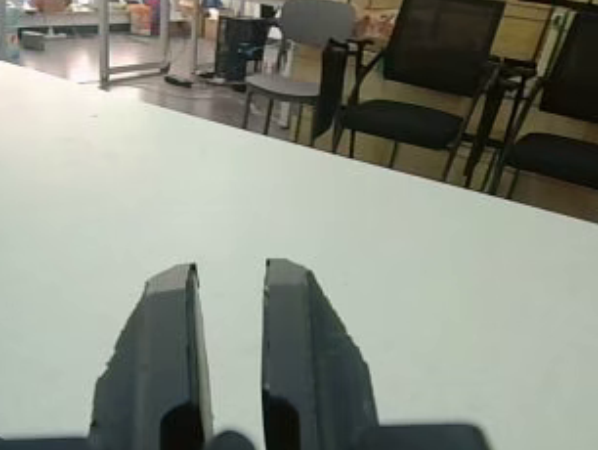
Tell me if pixel column 141, row 192 is beyond 0.28 metres from the camera. Reply YES or NO. YES
For my depth test, please say which of pixel column 489, row 94 and pixel column 403, row 276 is the farther object. That would be pixel column 489, row 94.
what depth is pixel column 577, row 388 at
In m, please. 0.35 metres or so.
depth from camera for pixel column 464, row 98
In m, please. Estimated at 2.63 metres.
What is the true 3D distance from pixel column 403, row 276 to pixel column 530, row 139 (m)? They're about 2.21 metres apart.
Need depth of pixel column 530, row 139 from the camera. In m, please. Roughly 2.46 metres from the viewpoint.
How far away does pixel column 468, row 30 sit from the point where this was shot (m)? I'd estimate 2.60 metres.
What's the straight distance from pixel column 464, row 98 over to pixel column 577, row 388 (m)? My estimate is 2.43 metres.
